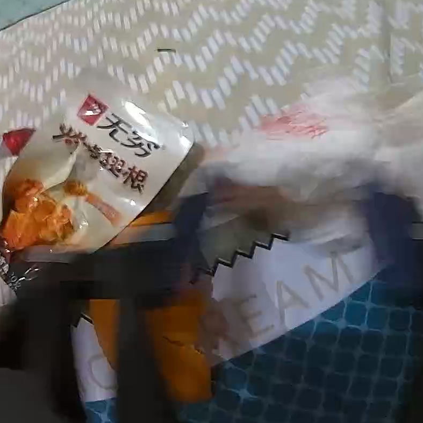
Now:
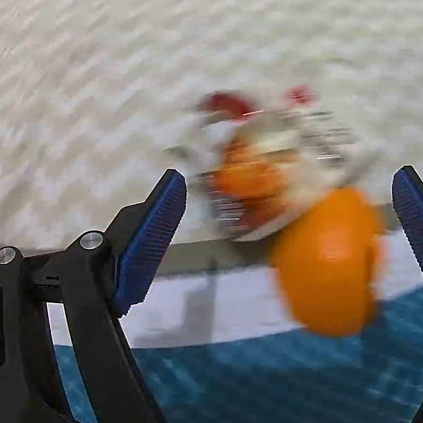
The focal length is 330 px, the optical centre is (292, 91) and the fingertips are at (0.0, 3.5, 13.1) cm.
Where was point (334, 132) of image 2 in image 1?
[126, 144]
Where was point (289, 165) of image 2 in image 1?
[72, 200]
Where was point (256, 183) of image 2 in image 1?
[38, 229]
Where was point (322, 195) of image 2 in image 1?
[118, 228]
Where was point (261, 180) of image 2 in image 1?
[44, 223]
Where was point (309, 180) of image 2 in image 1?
[99, 212]
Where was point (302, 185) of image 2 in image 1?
[88, 221]
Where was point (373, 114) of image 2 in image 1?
[206, 100]
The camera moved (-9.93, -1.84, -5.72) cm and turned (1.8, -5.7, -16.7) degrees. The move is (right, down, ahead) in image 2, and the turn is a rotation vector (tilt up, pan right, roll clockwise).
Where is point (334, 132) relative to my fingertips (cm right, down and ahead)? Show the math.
In image 1: (126, 144)
Lens distortion: significant, but it mostly cancels in the depth
With the camera's turn undone = (126, 144) rotated by (-1.8, 5.7, 16.7) degrees = (155, 109)
Disparity in x = 155 - 334 = -179 px
Pixels from centre = 155 - 292 = -137 px
Depth = (focal length × move right - pixels from centre × move ahead) / disparity = (330 × (-9.93) - (-137) × (-5.72)) / (-179) = (-3276.9 - 783.64) / (-179) = -4060.54 / (-179) = 22.7 cm
Right of the camera = (x - centre x) × depth / focal length = (334 - 292) × 22.7 / 330 = 2.9 cm
Down from the camera = (y - centre y) × depth / focal length = (132 - 91) × 22.7 / 330 = 2.8 cm
From the fingertips = (right, down, depth) - fingertips = (2.9, 2.8, 22.7) - (0.0, 3.5, 13.1) = (2.9, -0.7, 9.6) cm
If I closed now, would that point be between the fingertips? no
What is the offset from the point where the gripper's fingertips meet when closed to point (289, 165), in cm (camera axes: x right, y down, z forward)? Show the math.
In image 1: (72, 200)
Lens distortion: too large to triangulate
Estimated depth ≈ 19.1 cm
Right of the camera = (x - centre x) × depth / focal length = (289 - 292) × 19.1 / 330 = -0.2 cm
Down from the camera = (y - centre y) × depth / focal length = (165 - 91) × 19.1 / 330 = 4.3 cm
From the fingertips = (right, down, depth) - fingertips = (-0.2, 4.3, 19.1) - (0.0, 3.5, 13.1) = (-0.2, 0.8, 6.0) cm
If I closed now, would that point be between the fingertips? no
